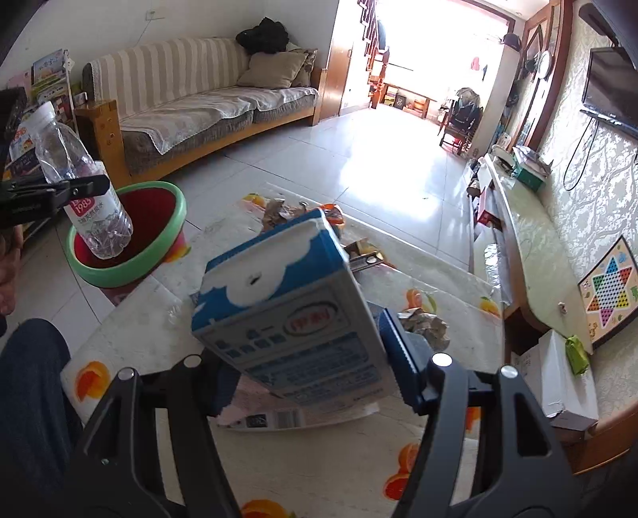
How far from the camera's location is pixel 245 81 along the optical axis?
1.59 meters

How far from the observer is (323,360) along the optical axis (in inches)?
3.11

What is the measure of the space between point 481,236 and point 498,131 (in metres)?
2.14

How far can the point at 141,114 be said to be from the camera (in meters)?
1.00

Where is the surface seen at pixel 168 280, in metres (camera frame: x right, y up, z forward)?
(-0.209, -0.043, 0.296)

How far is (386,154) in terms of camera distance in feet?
6.34

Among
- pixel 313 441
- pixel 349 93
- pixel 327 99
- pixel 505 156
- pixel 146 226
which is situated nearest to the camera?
pixel 313 441

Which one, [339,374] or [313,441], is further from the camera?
[313,441]

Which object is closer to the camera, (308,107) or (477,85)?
(308,107)

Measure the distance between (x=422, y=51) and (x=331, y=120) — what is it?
250.6 centimetres

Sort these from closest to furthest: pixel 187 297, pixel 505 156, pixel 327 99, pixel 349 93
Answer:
pixel 187 297 → pixel 505 156 → pixel 327 99 → pixel 349 93

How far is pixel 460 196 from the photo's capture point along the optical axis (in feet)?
5.45

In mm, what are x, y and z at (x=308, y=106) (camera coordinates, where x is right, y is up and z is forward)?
(-79, 1211, 1825)

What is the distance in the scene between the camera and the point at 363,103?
3.11 meters

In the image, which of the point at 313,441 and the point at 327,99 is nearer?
the point at 313,441

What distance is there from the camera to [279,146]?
1.68 metres

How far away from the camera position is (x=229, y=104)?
45.17 inches

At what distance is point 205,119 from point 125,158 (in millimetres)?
455

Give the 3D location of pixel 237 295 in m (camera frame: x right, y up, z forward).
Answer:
(-0.022, -0.013, 0.065)

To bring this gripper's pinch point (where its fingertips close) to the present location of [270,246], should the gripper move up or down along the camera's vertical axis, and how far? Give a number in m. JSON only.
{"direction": "up", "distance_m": 0.038}

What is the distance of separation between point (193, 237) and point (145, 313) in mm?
150

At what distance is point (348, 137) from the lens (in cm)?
205.7

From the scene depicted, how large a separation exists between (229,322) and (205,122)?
129.2 cm

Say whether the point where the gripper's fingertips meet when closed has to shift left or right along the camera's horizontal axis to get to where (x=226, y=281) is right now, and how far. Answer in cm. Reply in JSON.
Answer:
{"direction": "left", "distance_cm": 2.9}

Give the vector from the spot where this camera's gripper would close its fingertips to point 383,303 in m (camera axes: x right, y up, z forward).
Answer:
(0.092, -0.038, 0.202)

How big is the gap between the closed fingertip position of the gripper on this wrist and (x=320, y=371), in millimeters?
46

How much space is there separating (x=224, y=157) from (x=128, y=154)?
2.474 ft
